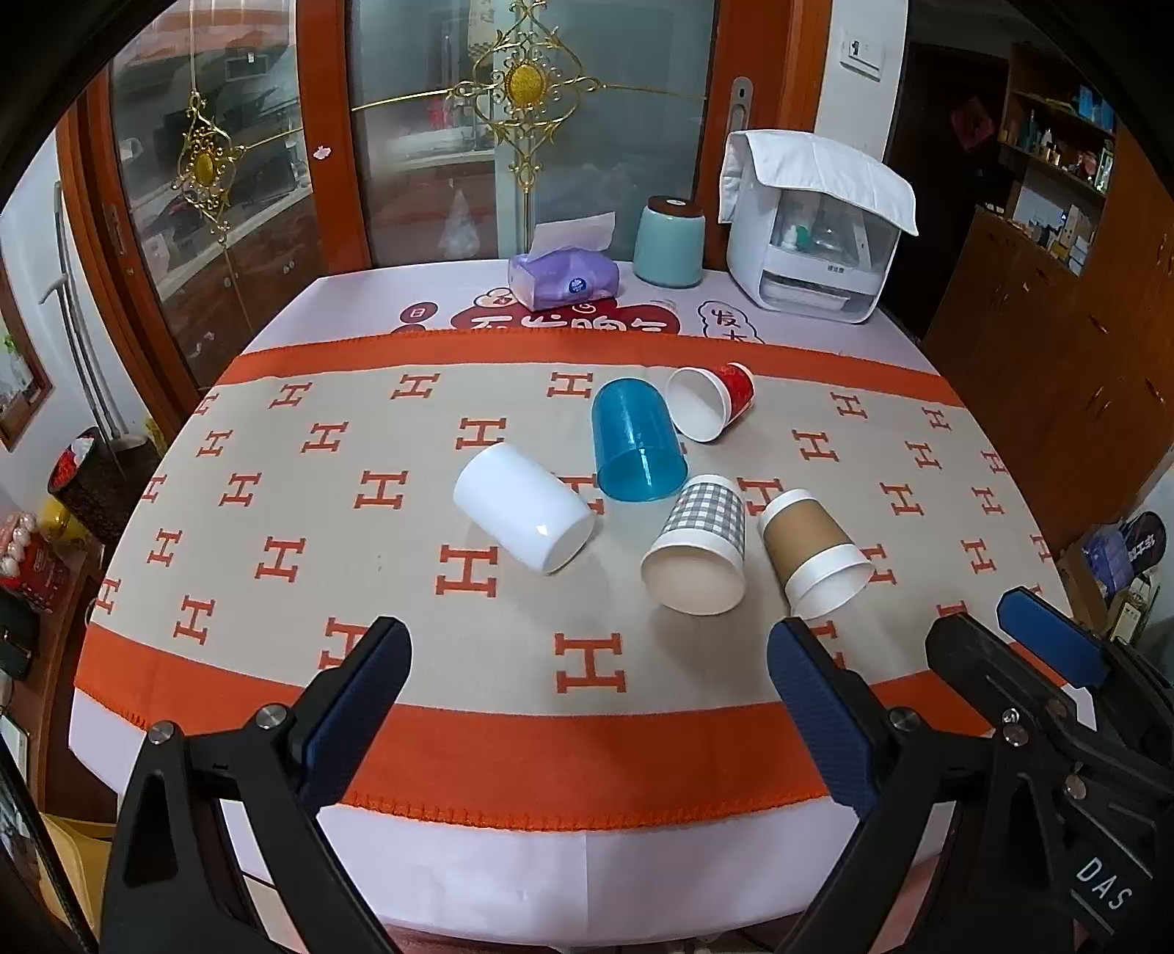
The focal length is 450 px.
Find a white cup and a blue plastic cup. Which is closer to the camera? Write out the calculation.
White cup: pixel (523, 507), depth ≈ 30.7 cm
Blue plastic cup: pixel (635, 450), depth ≈ 34.2 cm
Comparison: 30.7 < 34.2
Closer: white cup
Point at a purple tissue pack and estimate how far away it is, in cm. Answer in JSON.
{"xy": [563, 277], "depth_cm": 56.3}
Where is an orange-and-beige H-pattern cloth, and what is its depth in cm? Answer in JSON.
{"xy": [294, 558], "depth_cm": 32.5}
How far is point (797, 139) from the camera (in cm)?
42.8
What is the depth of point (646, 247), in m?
0.62
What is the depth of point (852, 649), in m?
0.30
